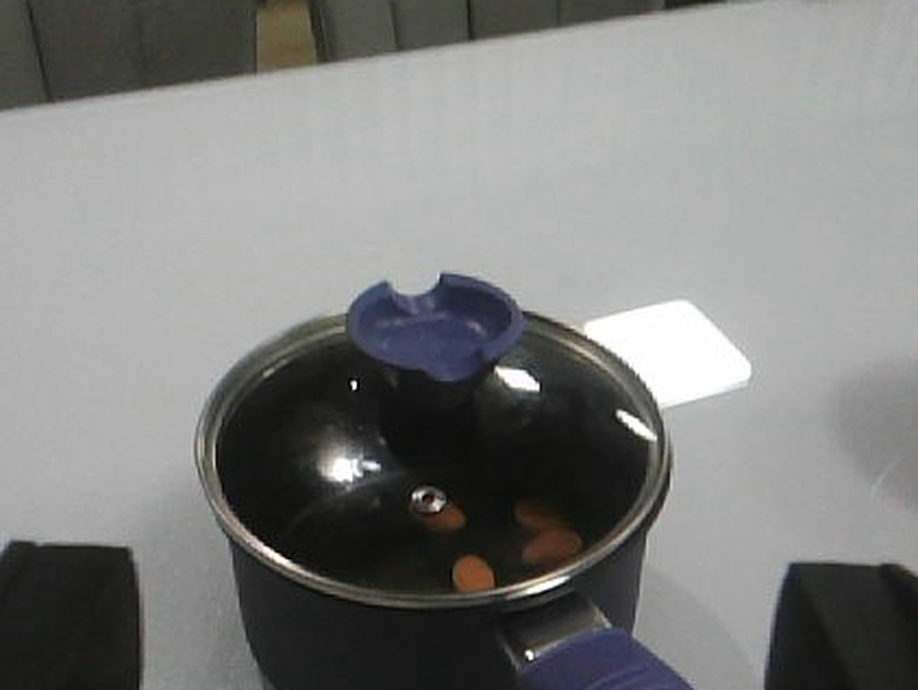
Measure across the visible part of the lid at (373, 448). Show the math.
Real size ~ 16.7 cm
Endpoints: (202, 469), (660, 415)
Size in pixels = sqrt((660 - 202)**2 + (469 - 415)**2) = 461 px
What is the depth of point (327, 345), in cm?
44.1
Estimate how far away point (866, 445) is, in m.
0.515
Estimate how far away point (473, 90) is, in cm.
87.2
